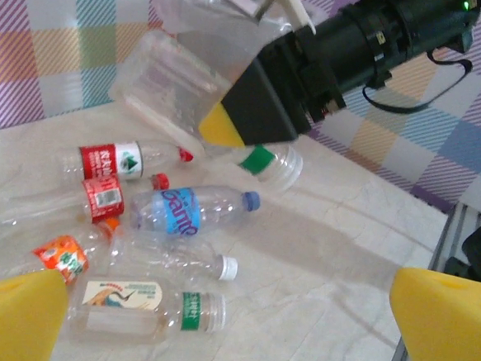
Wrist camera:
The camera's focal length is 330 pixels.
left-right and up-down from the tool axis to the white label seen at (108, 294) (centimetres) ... left 12.0 and down 19.1
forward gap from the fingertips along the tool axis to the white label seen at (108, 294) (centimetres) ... 16.9
